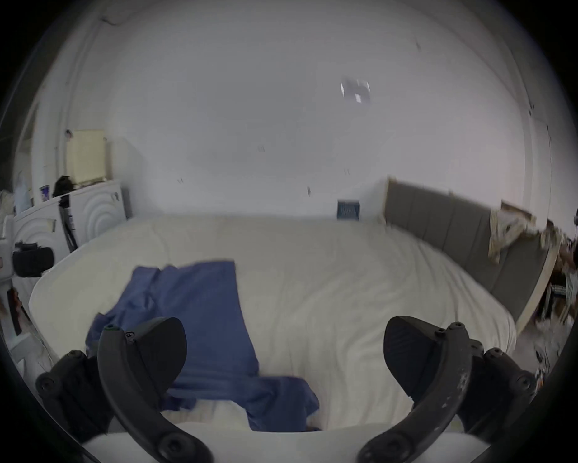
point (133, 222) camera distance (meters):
0.956
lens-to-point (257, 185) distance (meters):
1.192
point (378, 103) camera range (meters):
0.989
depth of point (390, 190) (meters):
1.088
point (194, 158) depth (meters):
1.102
